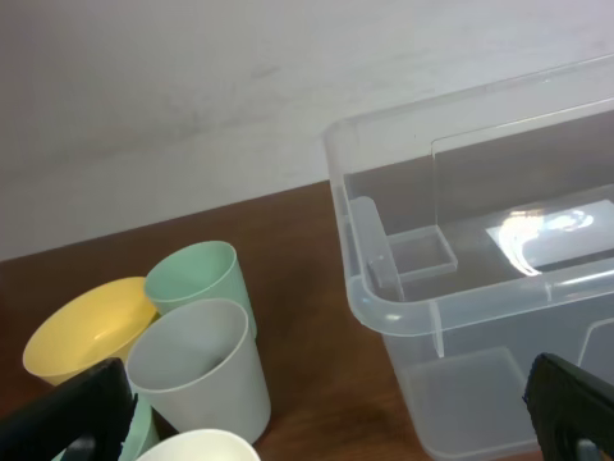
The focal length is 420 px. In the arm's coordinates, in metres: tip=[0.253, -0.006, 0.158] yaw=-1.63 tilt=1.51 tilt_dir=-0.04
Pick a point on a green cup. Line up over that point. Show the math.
Green cup: pixel (197, 274)
Where the gripper would land: below the image
Error right in the image ≈ -0.147 m
Error up in the image ≈ 0.229 m
Image right, in the arm's axes = (cos(yaw), sin(yaw)) = (cos(-1.63), sin(-1.63)) = (-0.059, -0.998)
Image up, in the arm's axes = (-sin(yaw), cos(yaw)) = (0.998, -0.059)
Move = error right * image right + error up * image up = -0.147 * (-0.059, -0.998) + 0.229 * (0.998, -0.059) = (0.237, 0.133) m
Goal = tip + move = (0.253, -0.006) + (0.237, 0.133) = (0.490, 0.127) m
Length of the move = sqrt(0.237^2 + 0.133^2) = 0.272 m
Lined up to begin with (within 0.02 m)? 0.272 >= 0.02, so no
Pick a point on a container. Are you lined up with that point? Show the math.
Container: pixel (539, 190)
Where the gripper would land: below the image
Error right in the image ≈ 0.181 m
Error up in the image ≈ 0.323 m
Image right, in the arm's axes = (cos(yaw), sin(yaw)) = (cos(-1.63), sin(-1.63)) = (-0.059, -0.998)
Image up, in the arm's axes = (-sin(yaw), cos(yaw)) = (0.998, -0.059)
Move = error right * image right + error up * image up = 0.181 * (-0.059, -0.998) + 0.323 * (0.998, -0.059) = (0.312, -0.200) m
Goal = tip + move = (0.253, -0.006) + (0.312, -0.200) = (0.565, -0.206) m
Length of the move = sqrt(0.312^2 + (-0.200)^2) = 0.371 m
Lined up (within 0.02 m)? 0.371 >= 0.02, so no
